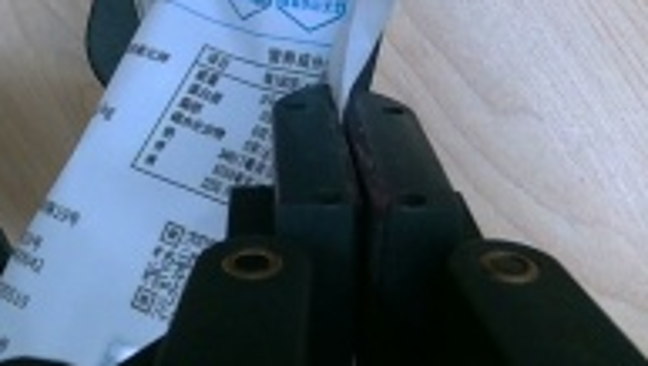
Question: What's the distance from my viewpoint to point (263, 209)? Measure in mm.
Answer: I'd estimate 94 mm.

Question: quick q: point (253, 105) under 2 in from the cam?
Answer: No

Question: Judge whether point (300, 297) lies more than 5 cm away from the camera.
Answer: Yes

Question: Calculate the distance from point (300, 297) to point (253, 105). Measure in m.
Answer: Straight line: 0.061 m.

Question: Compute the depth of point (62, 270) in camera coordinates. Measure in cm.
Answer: The depth is 10.8 cm.

